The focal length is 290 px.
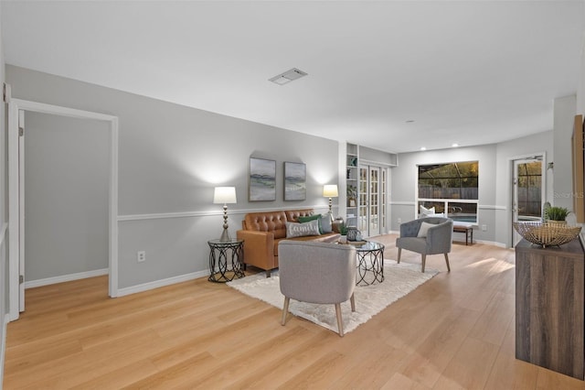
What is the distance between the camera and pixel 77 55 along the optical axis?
8.19 feet

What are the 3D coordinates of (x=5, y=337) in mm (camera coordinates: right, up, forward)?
(-2431, -1206, 2430)

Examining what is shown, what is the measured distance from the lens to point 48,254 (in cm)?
382

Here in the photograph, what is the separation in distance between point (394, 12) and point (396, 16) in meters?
0.04

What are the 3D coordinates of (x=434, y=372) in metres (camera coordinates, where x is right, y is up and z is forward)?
(0.98, -1.22, 1.97)

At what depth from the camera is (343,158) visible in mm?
6488

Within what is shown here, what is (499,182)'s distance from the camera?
6609 mm

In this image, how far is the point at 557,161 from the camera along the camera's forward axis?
3.56 metres

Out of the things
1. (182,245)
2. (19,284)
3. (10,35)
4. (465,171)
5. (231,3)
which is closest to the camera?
(231,3)

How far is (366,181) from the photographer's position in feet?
24.9

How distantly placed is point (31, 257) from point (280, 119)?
3.85m

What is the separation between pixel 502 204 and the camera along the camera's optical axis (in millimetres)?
6516

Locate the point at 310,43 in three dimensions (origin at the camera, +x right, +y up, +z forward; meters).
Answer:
(0.14, 1.19, 2.26)

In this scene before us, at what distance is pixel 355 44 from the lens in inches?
89.7

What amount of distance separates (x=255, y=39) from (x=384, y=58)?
3.70 feet

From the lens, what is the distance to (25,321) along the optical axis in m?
2.71

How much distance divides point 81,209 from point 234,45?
11.4 feet

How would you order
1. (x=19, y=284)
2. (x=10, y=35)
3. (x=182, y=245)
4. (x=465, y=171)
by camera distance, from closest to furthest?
(x=10, y=35)
(x=19, y=284)
(x=182, y=245)
(x=465, y=171)

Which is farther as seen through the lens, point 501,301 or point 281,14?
point 501,301

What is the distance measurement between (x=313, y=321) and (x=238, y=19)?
2.54 metres

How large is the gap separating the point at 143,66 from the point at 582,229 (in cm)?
407

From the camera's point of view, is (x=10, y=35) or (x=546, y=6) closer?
(x=546, y=6)
